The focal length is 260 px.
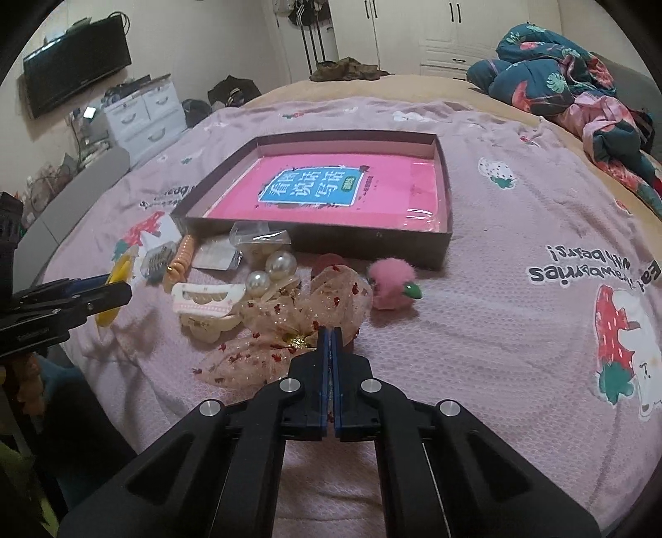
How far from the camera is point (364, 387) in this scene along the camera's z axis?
78 millimetres

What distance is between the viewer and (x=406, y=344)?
159mm

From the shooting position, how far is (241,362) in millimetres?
127

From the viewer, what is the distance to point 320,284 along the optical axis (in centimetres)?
15.2

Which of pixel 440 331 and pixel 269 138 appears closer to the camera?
pixel 440 331

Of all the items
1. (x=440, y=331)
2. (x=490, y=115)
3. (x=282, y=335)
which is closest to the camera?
(x=282, y=335)

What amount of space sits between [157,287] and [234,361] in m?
0.170

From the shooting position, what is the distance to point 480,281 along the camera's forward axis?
0.181 metres

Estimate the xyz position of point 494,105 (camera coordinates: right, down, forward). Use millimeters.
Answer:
(614, -616, 640)

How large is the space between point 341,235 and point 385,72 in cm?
165.2

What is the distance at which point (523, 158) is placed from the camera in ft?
0.968

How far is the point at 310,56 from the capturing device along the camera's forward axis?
2385 mm

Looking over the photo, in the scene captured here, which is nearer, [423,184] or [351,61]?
[423,184]

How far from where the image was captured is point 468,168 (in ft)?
0.955

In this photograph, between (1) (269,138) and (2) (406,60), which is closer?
(1) (269,138)

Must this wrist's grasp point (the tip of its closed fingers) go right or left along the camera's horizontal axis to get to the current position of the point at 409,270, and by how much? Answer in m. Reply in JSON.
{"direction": "right", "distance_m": 0.054}

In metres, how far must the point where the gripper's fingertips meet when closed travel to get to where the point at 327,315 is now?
0.015

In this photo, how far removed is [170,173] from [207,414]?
557mm

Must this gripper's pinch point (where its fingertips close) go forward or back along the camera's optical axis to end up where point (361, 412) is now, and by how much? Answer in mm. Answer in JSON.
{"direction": "back", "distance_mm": 59}

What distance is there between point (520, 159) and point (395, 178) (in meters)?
0.234

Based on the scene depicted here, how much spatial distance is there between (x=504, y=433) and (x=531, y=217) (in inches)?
9.08

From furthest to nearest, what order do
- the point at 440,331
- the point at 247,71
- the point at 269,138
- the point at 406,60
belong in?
the point at 247,71, the point at 406,60, the point at 269,138, the point at 440,331

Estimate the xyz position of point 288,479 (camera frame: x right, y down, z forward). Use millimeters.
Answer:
(-23, 116, 106)

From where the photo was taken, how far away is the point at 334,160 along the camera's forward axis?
0.356 meters

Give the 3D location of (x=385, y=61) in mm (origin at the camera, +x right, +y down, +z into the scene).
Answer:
(561, -2076, 1816)

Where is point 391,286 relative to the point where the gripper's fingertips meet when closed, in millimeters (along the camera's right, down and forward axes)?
(40, -27, 33)

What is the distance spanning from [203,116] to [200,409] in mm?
2013
